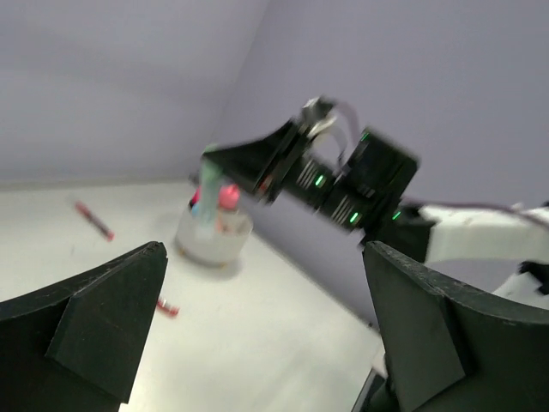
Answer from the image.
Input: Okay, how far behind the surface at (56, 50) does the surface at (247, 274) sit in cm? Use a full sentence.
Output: Along the optical axis, the surface at (247, 274) is offset behind the surface at (56, 50) by 16.5 cm.
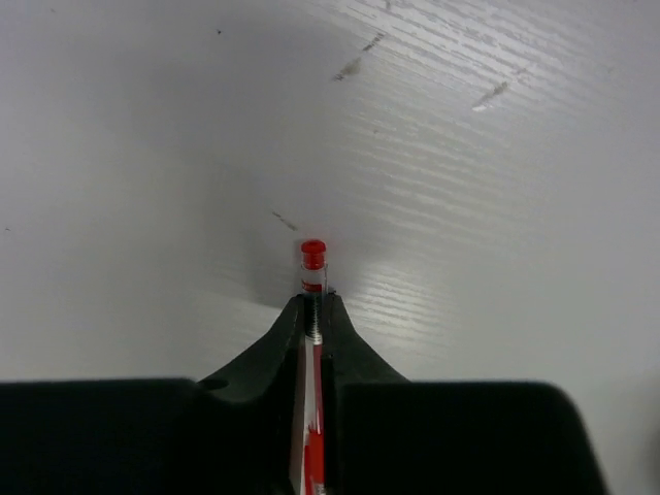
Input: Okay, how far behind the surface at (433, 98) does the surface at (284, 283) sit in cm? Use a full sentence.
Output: Along the optical axis, the surface at (284, 283) is offset behind the surface at (433, 98) by 2.5 cm.
